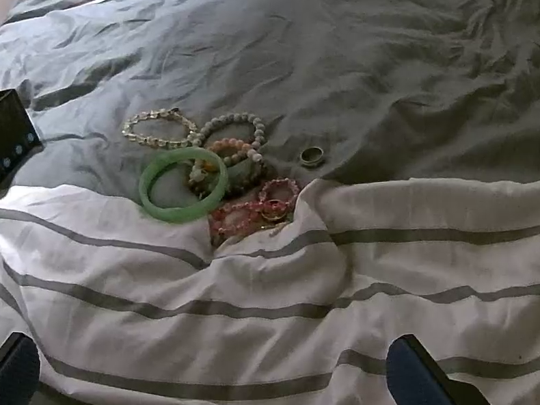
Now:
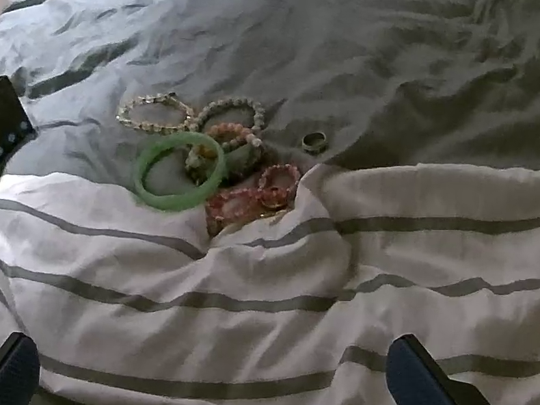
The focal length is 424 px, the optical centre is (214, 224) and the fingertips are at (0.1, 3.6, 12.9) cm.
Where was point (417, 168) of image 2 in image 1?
[409, 183]
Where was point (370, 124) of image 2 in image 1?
[365, 140]
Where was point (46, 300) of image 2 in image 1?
[57, 308]
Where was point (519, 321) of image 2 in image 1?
[505, 327]
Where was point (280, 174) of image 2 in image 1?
[279, 188]
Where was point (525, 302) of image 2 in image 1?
[512, 308]
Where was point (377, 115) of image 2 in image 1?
[372, 131]
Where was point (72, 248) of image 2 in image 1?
[80, 258]
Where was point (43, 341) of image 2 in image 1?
[53, 346]
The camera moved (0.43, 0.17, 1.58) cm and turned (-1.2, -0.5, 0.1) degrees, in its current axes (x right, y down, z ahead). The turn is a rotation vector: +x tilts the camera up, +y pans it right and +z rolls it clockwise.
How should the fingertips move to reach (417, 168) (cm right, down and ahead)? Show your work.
Same point in image 1: (409, 183)
Lens distortion: too large to triangulate
Depth ≈ 25.9 cm
Right of the camera ≈ 13.6 cm
Down from the camera ≈ -3.7 cm
Offset = (right, down, depth) - fingertips = (13.6, -3.7, 25.9) - (0.1, 3.6, 12.9) = (13.5, -7.3, 13.0) cm
Would the fingertips close on that exact spot? no
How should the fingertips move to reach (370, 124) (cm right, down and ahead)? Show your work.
Same point in image 1: (365, 140)
Lens distortion: too large to triangulate
Depth ≈ 29.9 cm
Right of the camera ≈ 11.8 cm
Down from the camera ≈ -7.6 cm
Offset = (right, down, depth) - fingertips = (11.8, -7.6, 29.9) - (0.1, 3.6, 12.9) = (11.7, -11.2, 17.0) cm
Would the fingertips close on that exact spot? no
